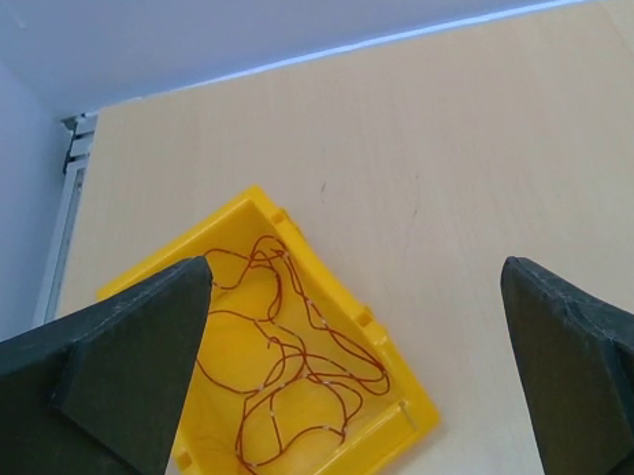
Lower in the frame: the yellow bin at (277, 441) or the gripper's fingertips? the yellow bin at (277, 441)
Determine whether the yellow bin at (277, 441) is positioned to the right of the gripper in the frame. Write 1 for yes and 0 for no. 0
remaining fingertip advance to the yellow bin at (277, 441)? 1.4 cm
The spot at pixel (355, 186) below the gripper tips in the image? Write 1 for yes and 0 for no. 0
